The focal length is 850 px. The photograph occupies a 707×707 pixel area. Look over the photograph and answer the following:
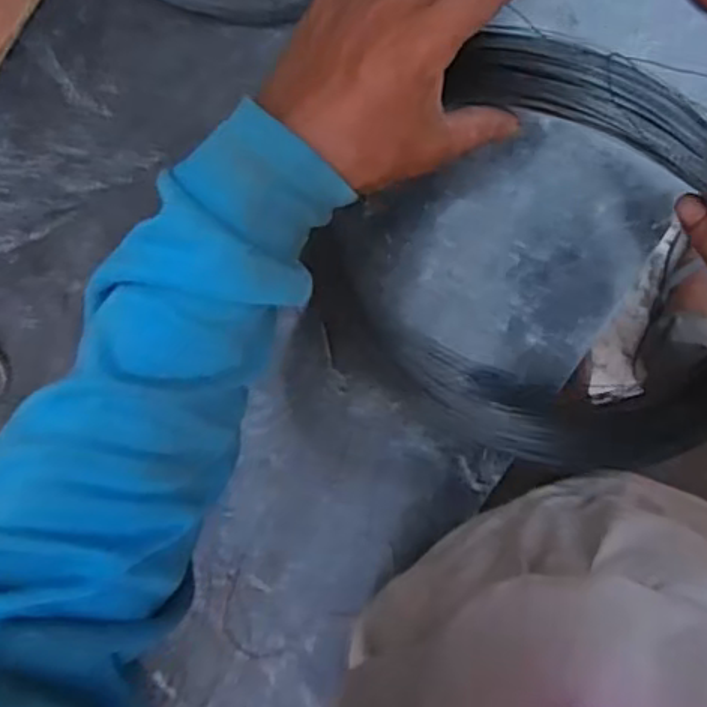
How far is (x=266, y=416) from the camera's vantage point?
0.630 m

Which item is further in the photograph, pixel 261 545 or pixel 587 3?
pixel 261 545

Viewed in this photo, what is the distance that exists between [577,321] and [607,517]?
0.136 meters

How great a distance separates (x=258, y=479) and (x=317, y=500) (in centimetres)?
4.3

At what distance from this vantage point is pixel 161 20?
593 mm

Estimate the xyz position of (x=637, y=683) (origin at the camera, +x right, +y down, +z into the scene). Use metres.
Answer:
(0.112, 0.125, 0.343)

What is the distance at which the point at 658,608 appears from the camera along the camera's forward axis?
39.1 cm

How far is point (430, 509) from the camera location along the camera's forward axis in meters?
0.623

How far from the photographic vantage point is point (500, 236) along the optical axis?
571 millimetres

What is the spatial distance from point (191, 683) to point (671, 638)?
0.390m

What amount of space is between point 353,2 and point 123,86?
12.48 inches

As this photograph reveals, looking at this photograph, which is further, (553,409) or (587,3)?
(553,409)

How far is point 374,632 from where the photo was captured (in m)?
0.568

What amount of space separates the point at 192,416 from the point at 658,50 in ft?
1.261

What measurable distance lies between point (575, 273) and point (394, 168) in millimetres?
251

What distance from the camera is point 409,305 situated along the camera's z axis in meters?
0.584

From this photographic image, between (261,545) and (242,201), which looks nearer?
(242,201)

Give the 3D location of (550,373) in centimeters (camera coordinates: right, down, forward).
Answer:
(13.8, 1.2, 58.6)

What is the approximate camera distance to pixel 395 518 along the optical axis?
62.9 centimetres

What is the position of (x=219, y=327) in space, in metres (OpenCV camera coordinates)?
(-0.051, -0.013, 0.359)

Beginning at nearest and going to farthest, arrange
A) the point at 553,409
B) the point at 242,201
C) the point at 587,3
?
1. the point at 242,201
2. the point at 587,3
3. the point at 553,409

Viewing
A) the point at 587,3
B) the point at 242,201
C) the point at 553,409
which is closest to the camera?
the point at 242,201

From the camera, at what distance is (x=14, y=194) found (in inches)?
25.58
